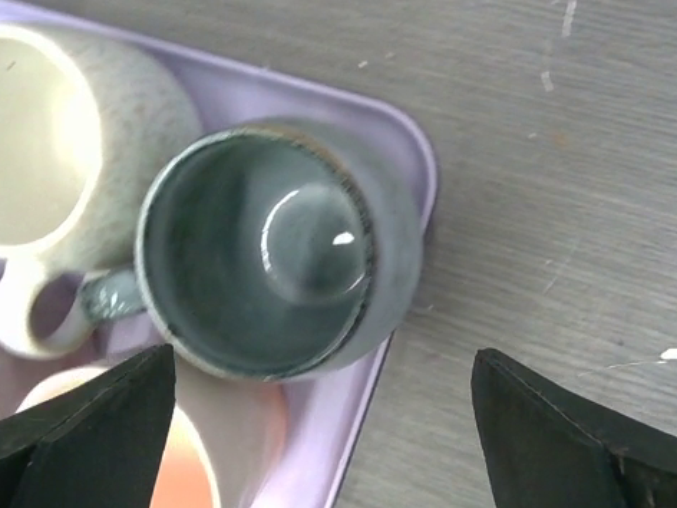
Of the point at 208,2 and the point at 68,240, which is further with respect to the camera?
the point at 208,2

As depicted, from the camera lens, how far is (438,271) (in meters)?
0.250

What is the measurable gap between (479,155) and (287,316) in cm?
10.7

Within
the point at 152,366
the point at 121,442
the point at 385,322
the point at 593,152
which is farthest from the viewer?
the point at 593,152

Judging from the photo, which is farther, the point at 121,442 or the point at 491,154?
the point at 491,154

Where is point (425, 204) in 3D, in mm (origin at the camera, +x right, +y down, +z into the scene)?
(36, -21, 240)

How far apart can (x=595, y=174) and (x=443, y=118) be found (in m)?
0.066

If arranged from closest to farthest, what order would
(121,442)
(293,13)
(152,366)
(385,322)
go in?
1. (121,442)
2. (152,366)
3. (385,322)
4. (293,13)

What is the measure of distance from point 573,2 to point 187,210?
0.568 feet

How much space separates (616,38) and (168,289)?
0.198m

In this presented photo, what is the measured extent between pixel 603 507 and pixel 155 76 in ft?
0.673

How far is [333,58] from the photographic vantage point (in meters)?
0.254

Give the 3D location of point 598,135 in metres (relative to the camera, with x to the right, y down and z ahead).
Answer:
(0.106, -0.048, 0.233)

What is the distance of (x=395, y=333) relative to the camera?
25.6cm

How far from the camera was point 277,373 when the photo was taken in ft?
0.574

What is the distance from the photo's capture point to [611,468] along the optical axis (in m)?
0.075

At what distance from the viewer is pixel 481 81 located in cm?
24.1

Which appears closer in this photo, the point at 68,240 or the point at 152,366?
the point at 152,366

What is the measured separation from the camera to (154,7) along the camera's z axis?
0.887ft

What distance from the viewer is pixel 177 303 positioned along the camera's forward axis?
19.1cm

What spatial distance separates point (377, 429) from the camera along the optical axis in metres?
0.260

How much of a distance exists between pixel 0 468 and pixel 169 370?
76 millimetres

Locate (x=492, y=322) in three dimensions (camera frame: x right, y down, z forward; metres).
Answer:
(0.067, 0.030, 0.246)
